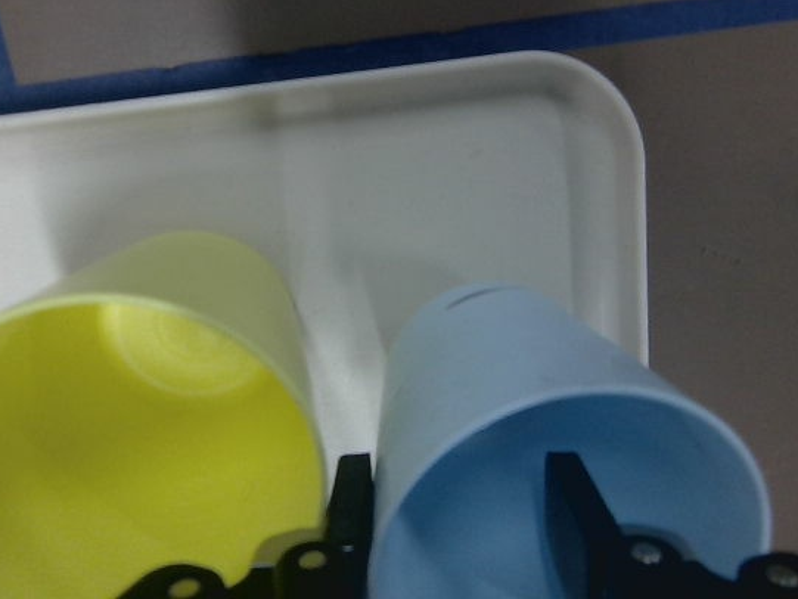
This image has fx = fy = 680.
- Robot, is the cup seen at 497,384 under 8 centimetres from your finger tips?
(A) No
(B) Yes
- B
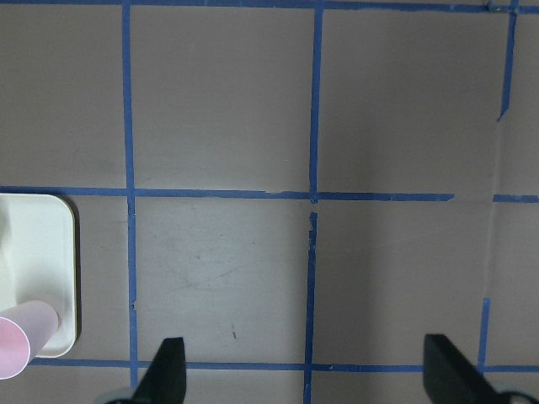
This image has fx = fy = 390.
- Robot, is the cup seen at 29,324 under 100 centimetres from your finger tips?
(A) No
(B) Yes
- B
